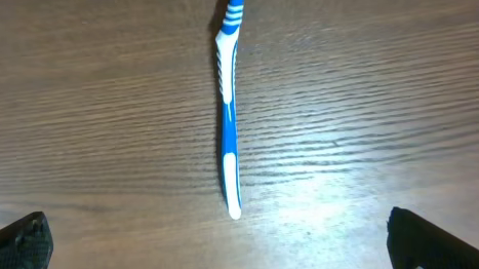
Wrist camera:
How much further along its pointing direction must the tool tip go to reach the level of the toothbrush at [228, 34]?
About 10.4 cm.

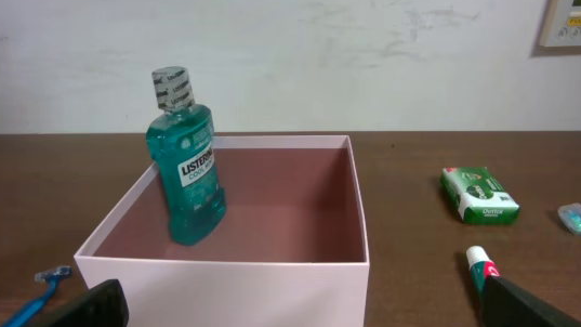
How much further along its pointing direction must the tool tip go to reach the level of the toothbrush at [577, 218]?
About 24.6 cm.

